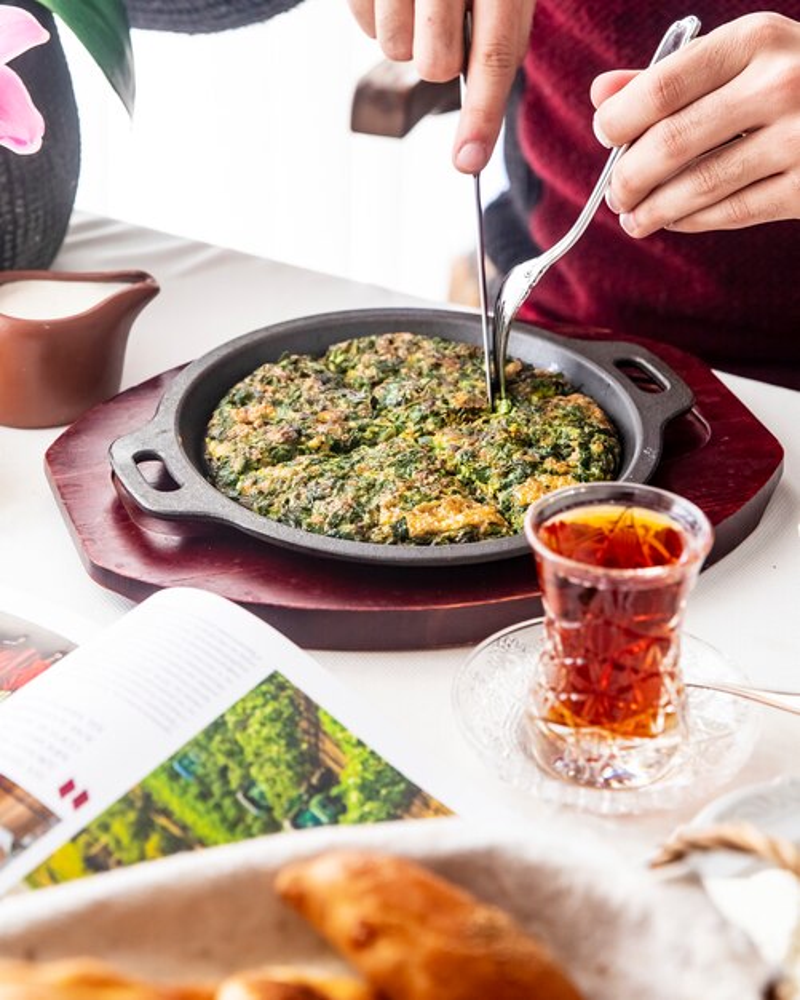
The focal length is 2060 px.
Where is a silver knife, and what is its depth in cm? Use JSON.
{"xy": [481, 242], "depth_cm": 82.7}
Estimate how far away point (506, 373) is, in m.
0.86
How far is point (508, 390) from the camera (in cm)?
84.6
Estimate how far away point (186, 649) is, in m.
0.68
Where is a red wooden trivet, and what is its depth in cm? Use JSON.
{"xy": [384, 596], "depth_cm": 72.3}
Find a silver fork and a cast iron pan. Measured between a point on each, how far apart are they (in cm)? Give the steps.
Silver fork: at (566, 243), depth ~ 81.3 cm
Cast iron pan: at (316, 337), depth ~ 88.5 cm
Offset in the image plane ~ 10.6 cm
Depth offset = 88.5 - 81.3 = 7.2 cm
Straight-line distance = sqrt(offset in the image plane**2 + depth offset**2) = sqrt(10.6**2 + 7.2**2) = 12.8 cm
